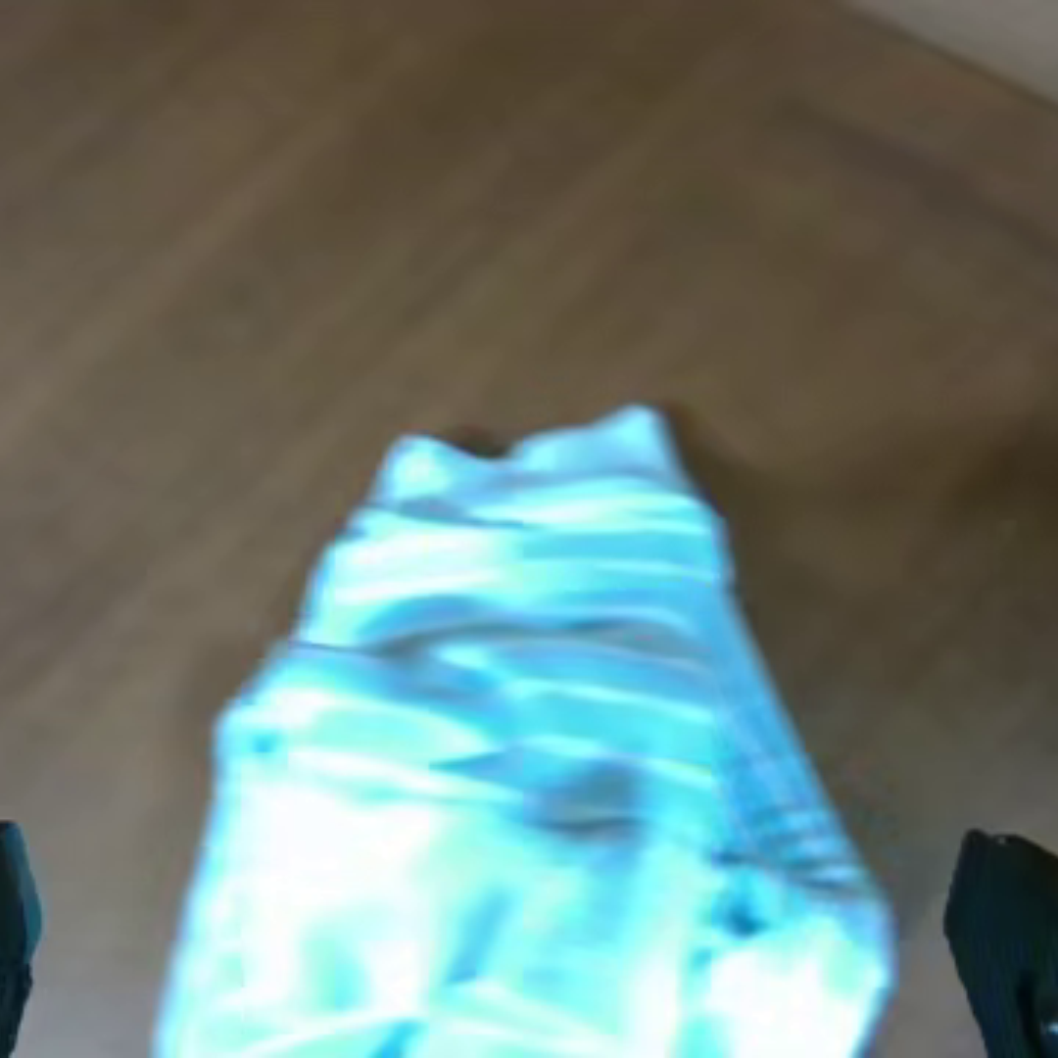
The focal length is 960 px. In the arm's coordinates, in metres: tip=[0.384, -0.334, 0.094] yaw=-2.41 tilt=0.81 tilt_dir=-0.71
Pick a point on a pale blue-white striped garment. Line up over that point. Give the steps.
Pale blue-white striped garment: pixel (533, 868)
Spot straight below the gripper: (555, 883)
Error right in the image ≈ -0.003 m
Error up in the image ≈ 0.001 m
Image right, in the arm's axes = (cos(yaw), sin(yaw)) = (cos(-2.41), sin(-2.41)) = (-0.744, -0.668)
Image up, in the arm's axes = (-sin(yaw), cos(yaw)) = (0.668, -0.744)
Move = error right · image right + error up · image up = -0.003 · (-0.744, -0.668) + 0.001 · (0.668, -0.744) = (0.003, 0.001) m
New position = tip + move = (0.384, -0.334) + (0.003, 0.001) = (0.387, -0.333) m
Length of the move = √(0.003² + 0.001²) = 0.003 m
Lined up already (within 0.02 m)? 0.003 < 0.02, so yes
